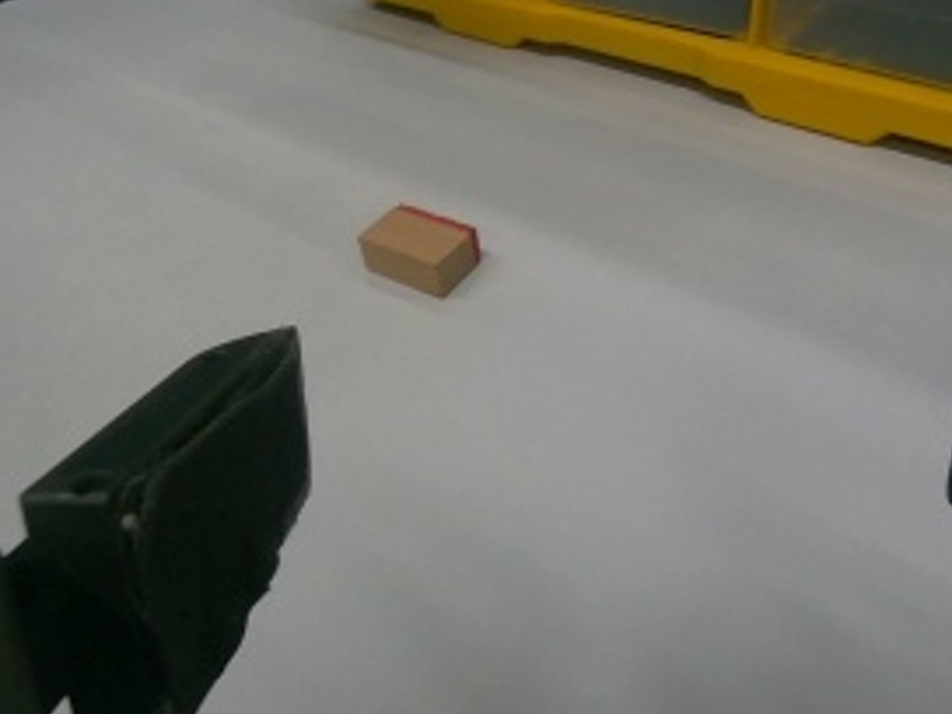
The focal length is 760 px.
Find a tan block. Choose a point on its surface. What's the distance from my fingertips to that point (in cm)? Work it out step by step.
Where the fingertips would meet: at (611, 372), depth ≈ 11.2 cm
Tan block: at (414, 250), depth ≈ 25.8 cm
Ahead = object depth - fingertip depth = 25.8 - 11.2 = 14.6 cm
Right of the fingertips ≈ -5.5 cm
Down from the fingertips ≈ -3.3 cm
Distance = √(ahead² + right² + down²) = √(14.6² + (-5.5)² + (-3.3)²) = 15.9 cm
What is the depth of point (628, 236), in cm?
28.2
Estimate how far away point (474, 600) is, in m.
0.181
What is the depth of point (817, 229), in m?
0.278
